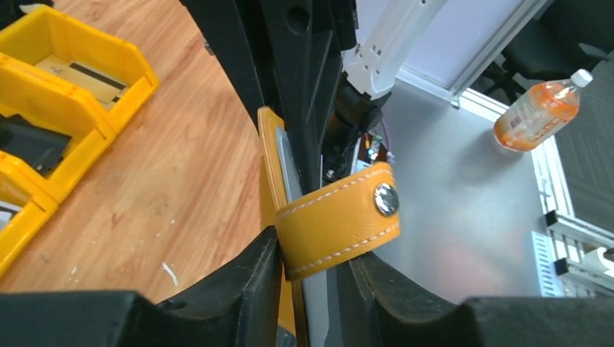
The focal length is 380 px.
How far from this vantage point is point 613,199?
2433 mm

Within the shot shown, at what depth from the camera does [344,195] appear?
0.11m

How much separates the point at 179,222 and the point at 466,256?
47.0 cm

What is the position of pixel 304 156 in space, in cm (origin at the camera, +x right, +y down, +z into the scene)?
(-0.1, -0.7, 15.9)

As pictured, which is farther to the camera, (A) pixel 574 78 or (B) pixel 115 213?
(A) pixel 574 78

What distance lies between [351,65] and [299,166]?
1.408ft

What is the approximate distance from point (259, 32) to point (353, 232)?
83 millimetres

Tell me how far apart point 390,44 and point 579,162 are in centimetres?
266.4

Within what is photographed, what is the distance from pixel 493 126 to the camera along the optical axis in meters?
0.89

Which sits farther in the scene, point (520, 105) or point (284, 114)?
point (520, 105)

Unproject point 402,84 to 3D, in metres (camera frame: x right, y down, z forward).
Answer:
(0.212, -0.198, 0.859)

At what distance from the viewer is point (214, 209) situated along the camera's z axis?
1.768ft

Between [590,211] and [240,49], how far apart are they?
9.067 ft

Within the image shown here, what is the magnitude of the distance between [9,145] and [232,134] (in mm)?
294

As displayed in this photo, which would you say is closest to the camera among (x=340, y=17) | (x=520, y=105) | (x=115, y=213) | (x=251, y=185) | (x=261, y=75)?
(x=261, y=75)

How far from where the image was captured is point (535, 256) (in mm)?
701

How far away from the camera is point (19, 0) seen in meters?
0.62

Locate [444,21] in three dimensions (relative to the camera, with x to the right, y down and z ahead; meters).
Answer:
(0.285, -0.314, 0.793)

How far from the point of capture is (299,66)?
0.14 meters

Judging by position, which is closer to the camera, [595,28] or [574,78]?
[574,78]

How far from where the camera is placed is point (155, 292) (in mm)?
454

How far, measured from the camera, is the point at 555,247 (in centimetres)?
73.5

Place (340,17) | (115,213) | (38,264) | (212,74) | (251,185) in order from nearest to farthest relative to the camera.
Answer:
(340,17) → (38,264) → (115,213) → (251,185) → (212,74)
